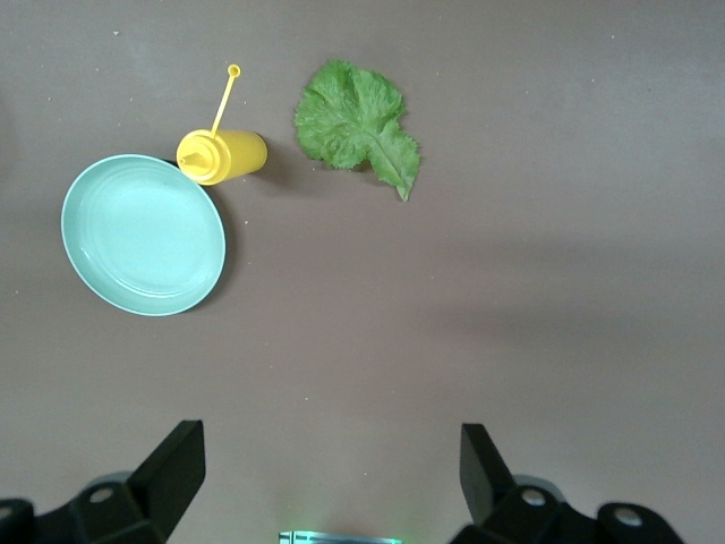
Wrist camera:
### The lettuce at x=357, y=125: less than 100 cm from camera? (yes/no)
Yes.

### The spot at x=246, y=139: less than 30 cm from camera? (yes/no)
No.

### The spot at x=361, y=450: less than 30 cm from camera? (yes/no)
No.

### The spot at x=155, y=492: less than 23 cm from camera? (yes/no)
Yes.

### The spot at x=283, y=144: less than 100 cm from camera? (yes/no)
Yes.

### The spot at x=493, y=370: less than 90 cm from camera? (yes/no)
Yes.

